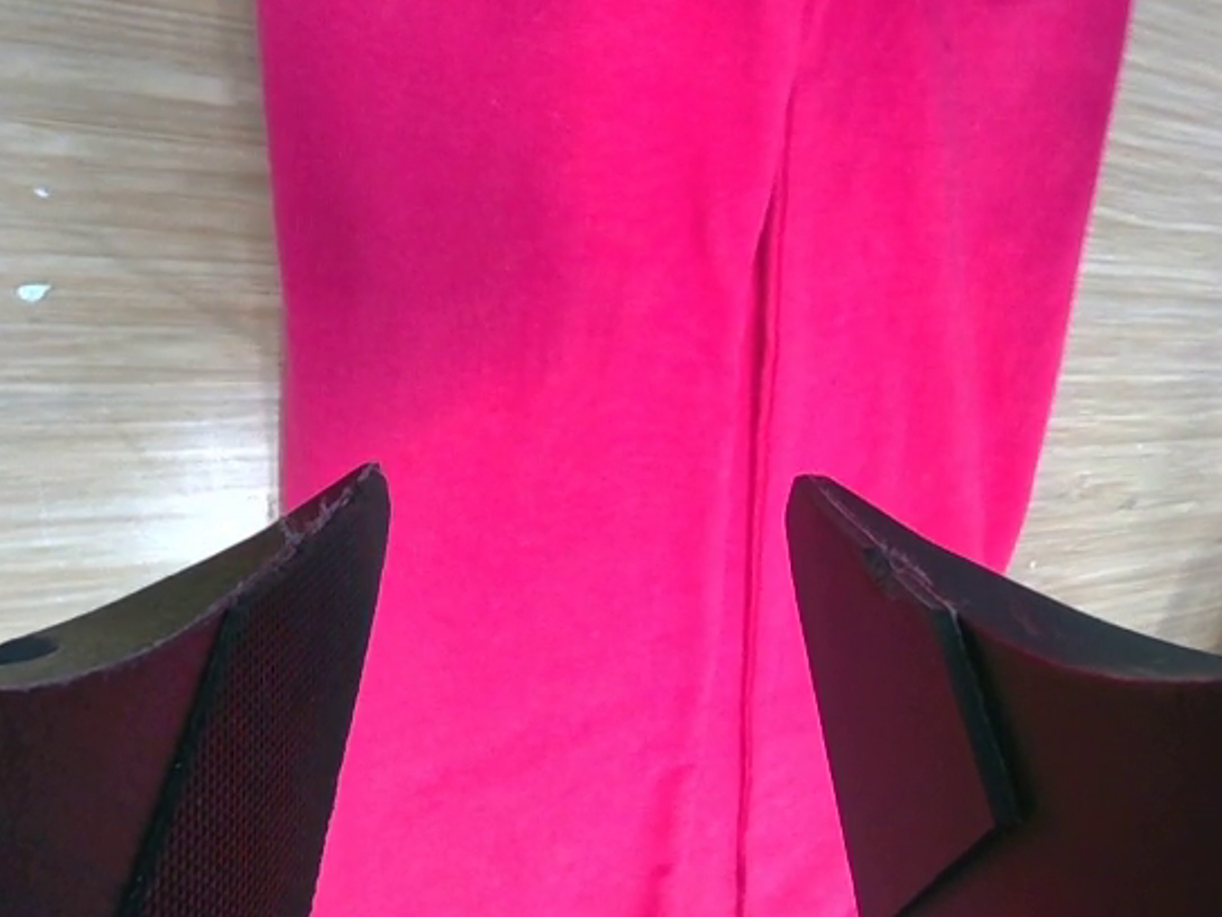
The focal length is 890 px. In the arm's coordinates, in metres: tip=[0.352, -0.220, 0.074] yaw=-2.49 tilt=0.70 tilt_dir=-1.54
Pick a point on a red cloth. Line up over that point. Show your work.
Red cloth: at (688, 151)
Where the gripper would land: (485, 391)
Gap right in the image: about 0.049 m
Gap up in the image: about 0.052 m
Image right, in the arm's axes = (cos(yaw), sin(yaw)) = (cos(-2.49), sin(-2.49)) = (-0.795, -0.606)
Image up, in the arm's axes = (-sin(yaw), cos(yaw)) = (0.606, -0.795)
Move = gap right * image right + gap up * image up = 0.049 * (-0.795, -0.606) + 0.052 * (0.606, -0.795) = (-0.007, -0.071) m
New position = tip + move = (0.352, -0.220) + (-0.007, -0.071) = (0.345, -0.291) m
Length of the move = sqrt((-0.007)^2 + (-0.071)^2) = 0.071 m
Lined up before the move (within 0.02 m)? 0.071 >= 0.02, so no
